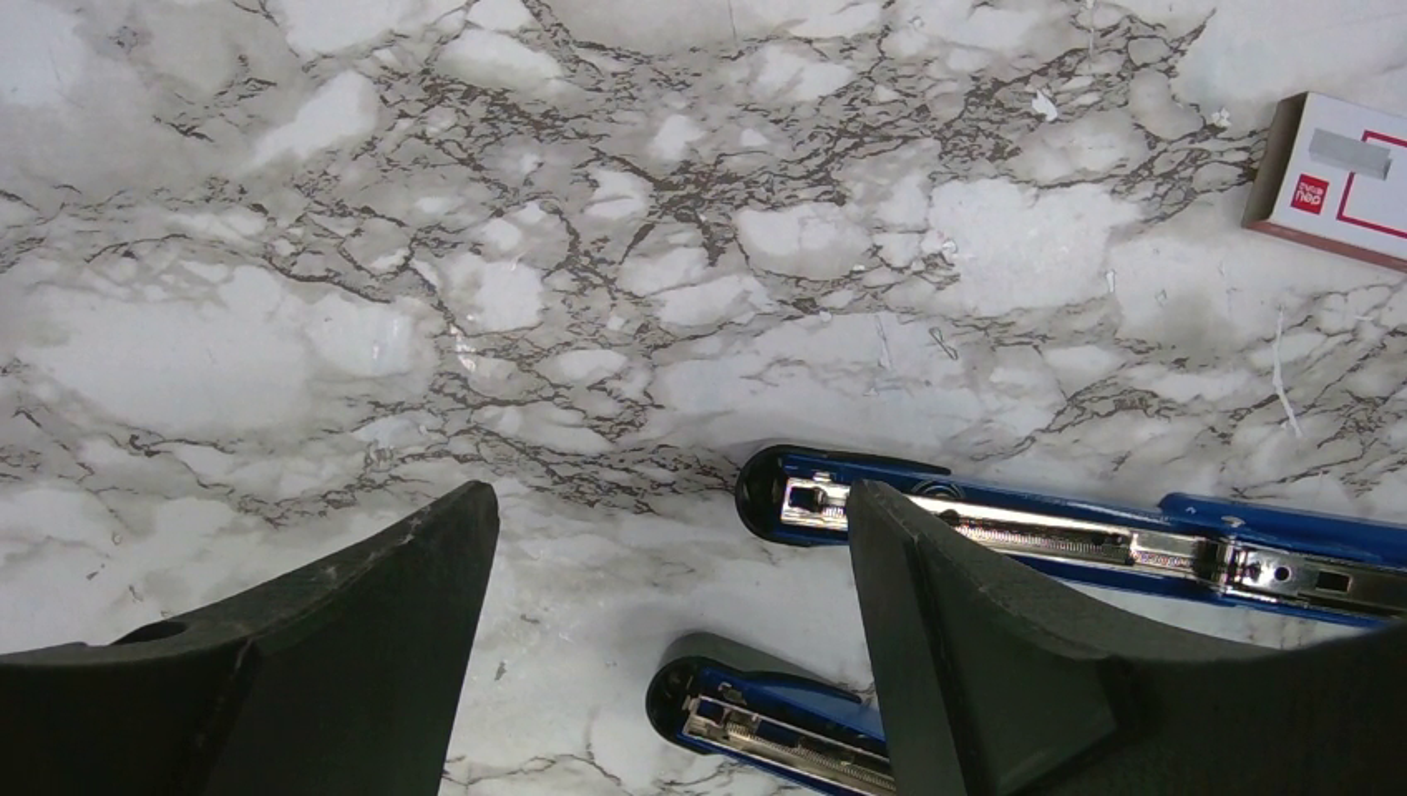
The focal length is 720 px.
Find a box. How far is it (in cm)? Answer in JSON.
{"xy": [1344, 174], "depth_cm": 21.0}
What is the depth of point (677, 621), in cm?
22.7
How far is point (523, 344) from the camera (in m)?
0.217
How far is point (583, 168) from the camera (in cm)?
21.2
